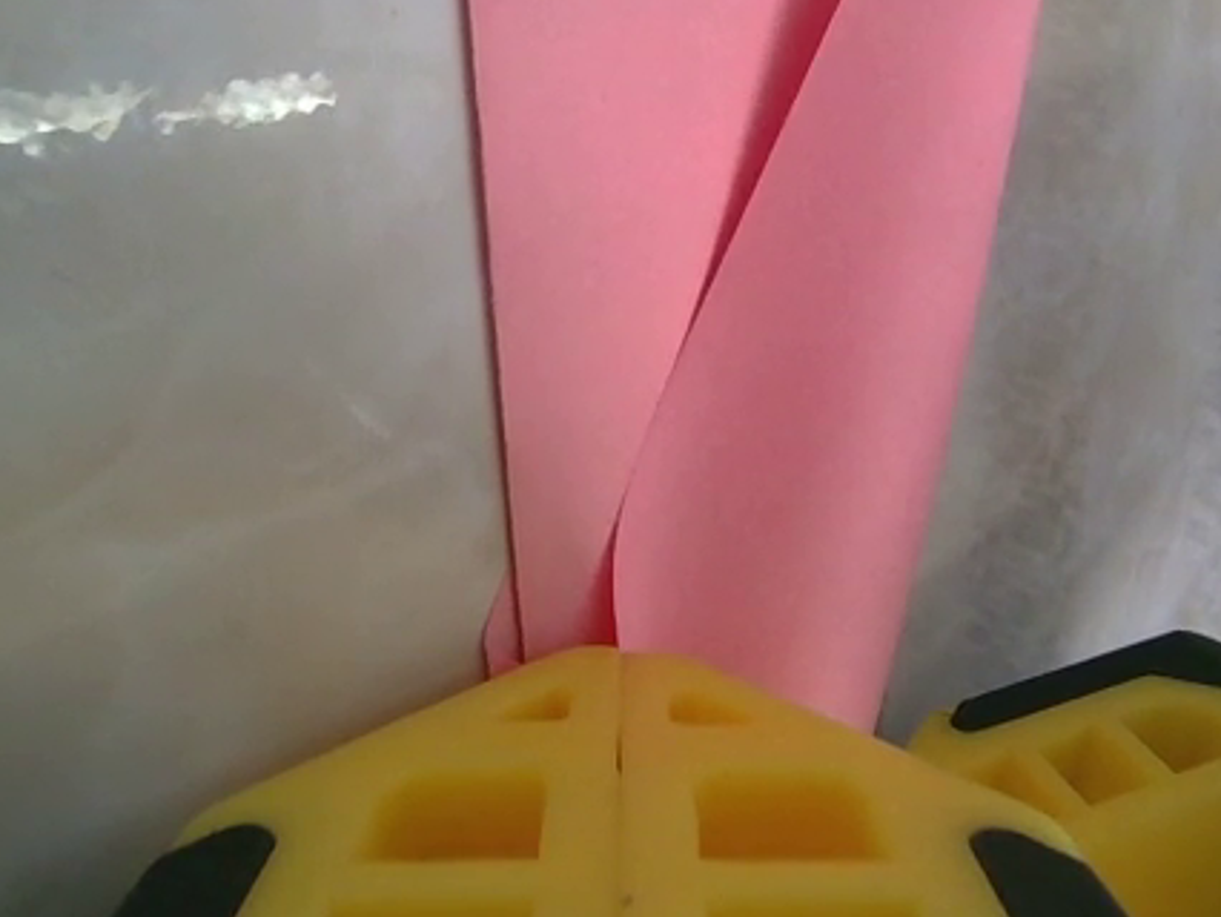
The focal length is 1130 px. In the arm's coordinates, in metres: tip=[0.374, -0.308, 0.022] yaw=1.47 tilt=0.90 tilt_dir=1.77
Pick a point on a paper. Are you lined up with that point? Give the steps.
Paper: pixel (749, 70)
Going straight down, the gripper lands at: (588, 691)
Offset right in the picture ≈ 0.019 m
Offset up in the picture ≈ 0.052 m
Picture right, in the arm's axes = (cos(yaw), sin(yaw)) = (cos(1.47), sin(1.47)) = (0.101, 0.995)
Picture up, in the arm's axes = (-sin(yaw), cos(yaw)) = (-0.995, 0.101)
Move = offset right × picture right + offset up × picture up = 0.019 × (0.101, 0.995) + 0.052 × (-0.995, 0.101) = (-0.050, 0.024) m
Target = tip + move = (0.374, -0.308) + (-0.050, 0.024) = (0.324, -0.284) m
Distance to move = √((-0.050)² + 0.024²) = 0.055 m
Lined up (within 0.02 m)? 0.055 ≥ 0.02, so no
